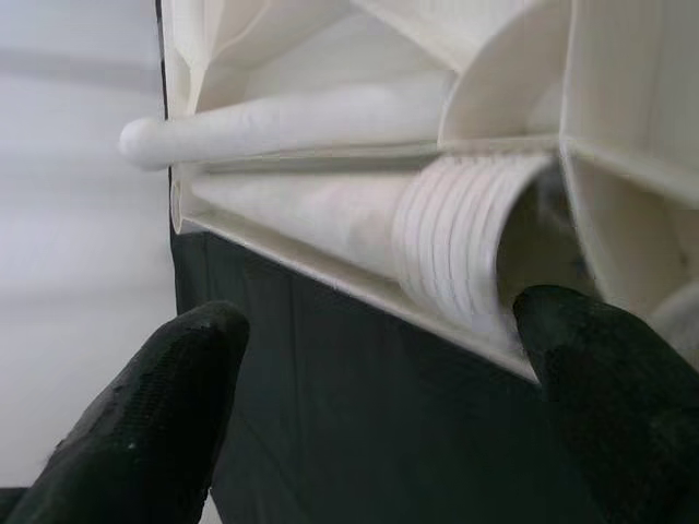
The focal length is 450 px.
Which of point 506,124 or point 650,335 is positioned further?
point 506,124

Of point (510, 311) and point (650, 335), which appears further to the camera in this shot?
point (510, 311)

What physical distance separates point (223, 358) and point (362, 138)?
87 millimetres

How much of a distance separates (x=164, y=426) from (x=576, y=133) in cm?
8.5

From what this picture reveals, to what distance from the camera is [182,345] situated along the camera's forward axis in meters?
0.074

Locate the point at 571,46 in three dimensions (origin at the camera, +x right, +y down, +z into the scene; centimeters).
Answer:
(4.0, -3.9, 8.0)

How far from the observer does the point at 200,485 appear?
0.230 ft

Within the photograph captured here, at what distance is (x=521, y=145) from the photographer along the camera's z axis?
0.093 metres

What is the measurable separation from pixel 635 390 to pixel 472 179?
0.167 ft

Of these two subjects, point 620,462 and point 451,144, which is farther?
point 451,144

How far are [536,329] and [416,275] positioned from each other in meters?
0.030

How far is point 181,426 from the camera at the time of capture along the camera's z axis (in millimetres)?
65

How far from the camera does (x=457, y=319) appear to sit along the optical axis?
3.92 inches

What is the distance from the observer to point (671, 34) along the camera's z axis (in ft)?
0.293

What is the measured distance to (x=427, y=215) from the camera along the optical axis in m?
0.103

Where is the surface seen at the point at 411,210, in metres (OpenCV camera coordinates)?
(0.014, -0.013, 0.108)

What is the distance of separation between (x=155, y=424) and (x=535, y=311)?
0.069m

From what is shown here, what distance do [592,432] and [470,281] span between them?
0.036 m

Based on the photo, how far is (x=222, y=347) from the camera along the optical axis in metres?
0.082

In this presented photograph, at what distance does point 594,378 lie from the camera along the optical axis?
0.069 m

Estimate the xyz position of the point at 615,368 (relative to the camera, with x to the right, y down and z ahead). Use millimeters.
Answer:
(39, 16, 66)
